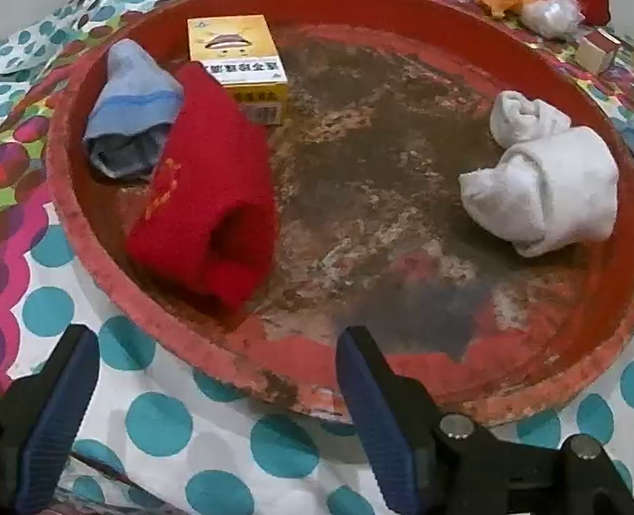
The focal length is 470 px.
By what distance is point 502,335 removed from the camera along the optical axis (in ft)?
0.641

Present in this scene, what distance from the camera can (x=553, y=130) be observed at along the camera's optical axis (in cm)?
24.2

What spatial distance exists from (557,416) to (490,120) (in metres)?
0.180

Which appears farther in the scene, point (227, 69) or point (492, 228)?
point (227, 69)

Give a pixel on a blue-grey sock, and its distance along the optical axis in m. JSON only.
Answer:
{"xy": [128, 114], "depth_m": 0.195}

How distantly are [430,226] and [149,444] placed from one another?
0.159 meters

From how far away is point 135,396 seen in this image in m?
0.156

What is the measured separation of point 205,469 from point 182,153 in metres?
0.116

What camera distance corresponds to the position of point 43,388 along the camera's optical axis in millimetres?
80

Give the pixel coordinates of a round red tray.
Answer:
(628, 168)

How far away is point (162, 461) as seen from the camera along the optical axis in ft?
0.484

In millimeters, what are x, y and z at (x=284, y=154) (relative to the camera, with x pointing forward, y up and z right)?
(244, 54, -16)

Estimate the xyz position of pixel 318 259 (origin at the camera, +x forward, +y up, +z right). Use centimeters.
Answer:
(20.7, -0.1, 0.1)

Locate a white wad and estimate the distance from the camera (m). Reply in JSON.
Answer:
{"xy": [551, 11], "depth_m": 0.366}

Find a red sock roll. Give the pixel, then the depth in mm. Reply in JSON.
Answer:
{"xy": [204, 191], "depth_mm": 157}

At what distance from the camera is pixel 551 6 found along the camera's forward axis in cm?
36.5

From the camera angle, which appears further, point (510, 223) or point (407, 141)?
point (407, 141)

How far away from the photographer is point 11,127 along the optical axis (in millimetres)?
226

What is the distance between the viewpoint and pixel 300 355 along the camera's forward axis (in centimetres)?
17.8

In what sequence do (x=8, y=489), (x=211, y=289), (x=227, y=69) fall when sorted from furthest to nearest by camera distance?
1. (x=227, y=69)
2. (x=211, y=289)
3. (x=8, y=489)

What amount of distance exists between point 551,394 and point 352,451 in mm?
71

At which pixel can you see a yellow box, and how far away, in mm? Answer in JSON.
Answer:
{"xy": [239, 65], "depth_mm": 238}
